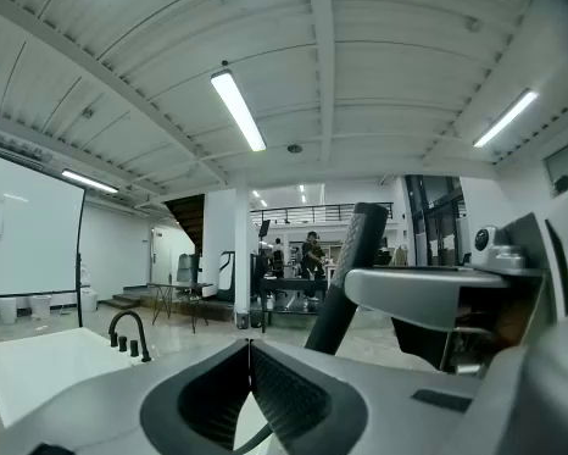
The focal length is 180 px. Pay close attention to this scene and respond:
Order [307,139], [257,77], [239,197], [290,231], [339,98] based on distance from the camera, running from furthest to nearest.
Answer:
1. [290,231]
2. [239,197]
3. [307,139]
4. [339,98]
5. [257,77]

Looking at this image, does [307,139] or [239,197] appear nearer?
[307,139]

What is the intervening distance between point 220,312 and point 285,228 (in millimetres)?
3432

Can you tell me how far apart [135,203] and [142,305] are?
2.84m

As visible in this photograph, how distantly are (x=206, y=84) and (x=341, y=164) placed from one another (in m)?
2.57

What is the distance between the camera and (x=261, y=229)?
4.15m

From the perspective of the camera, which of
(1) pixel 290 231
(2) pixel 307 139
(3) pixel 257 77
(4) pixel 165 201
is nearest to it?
(3) pixel 257 77

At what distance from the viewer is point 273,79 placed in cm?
172.8

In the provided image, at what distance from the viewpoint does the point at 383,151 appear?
122.69 inches

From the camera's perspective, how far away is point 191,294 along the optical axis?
3.69 meters

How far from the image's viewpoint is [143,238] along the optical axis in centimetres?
467.3

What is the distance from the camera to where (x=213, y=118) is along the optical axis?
2172mm

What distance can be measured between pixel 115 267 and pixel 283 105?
5428mm

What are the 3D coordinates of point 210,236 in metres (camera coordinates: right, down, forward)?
(-1.626, 0.172, 3.850)

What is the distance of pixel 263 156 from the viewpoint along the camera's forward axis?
3.20 meters

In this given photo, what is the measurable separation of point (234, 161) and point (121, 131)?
1.95 metres

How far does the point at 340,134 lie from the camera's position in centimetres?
253.2

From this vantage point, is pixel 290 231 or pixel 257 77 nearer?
pixel 257 77

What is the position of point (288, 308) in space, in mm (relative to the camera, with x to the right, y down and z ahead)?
(103, 1330, 2900)

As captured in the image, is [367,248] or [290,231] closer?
[367,248]

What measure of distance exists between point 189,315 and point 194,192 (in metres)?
2.74

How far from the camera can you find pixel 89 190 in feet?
9.54

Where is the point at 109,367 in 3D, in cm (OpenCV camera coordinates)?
(-85.1, 70.4, 49.9)
